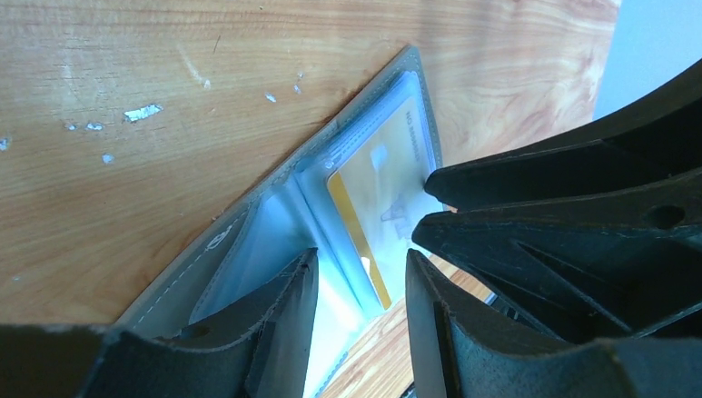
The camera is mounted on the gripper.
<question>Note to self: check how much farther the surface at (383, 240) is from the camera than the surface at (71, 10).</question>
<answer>3.5 inches</answer>
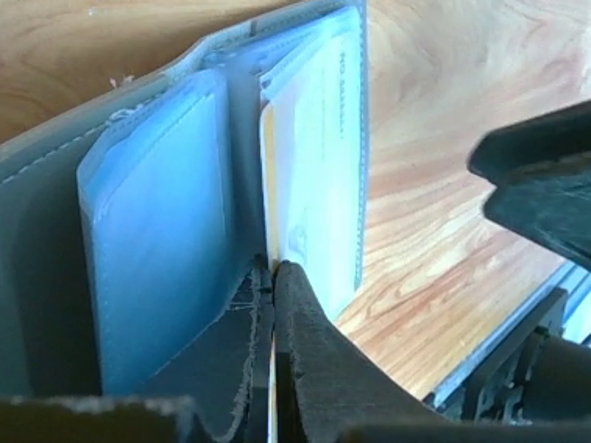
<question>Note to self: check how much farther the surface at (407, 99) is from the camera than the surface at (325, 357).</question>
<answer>5.9 inches</answer>
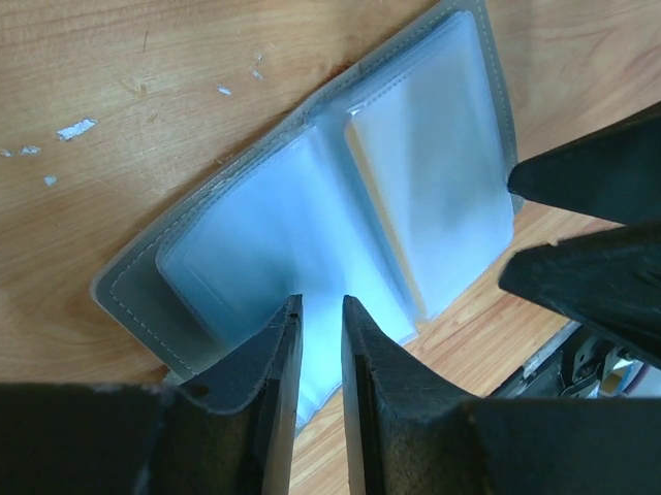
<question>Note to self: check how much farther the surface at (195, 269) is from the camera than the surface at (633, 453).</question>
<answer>3.6 inches</answer>
